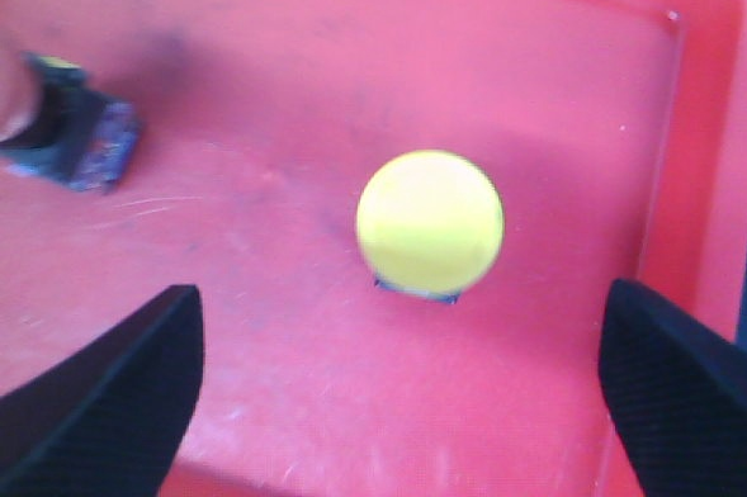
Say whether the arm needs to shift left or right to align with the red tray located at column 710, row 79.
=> That's right.
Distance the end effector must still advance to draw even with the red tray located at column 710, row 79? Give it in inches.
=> Approximately 5.1 inches.
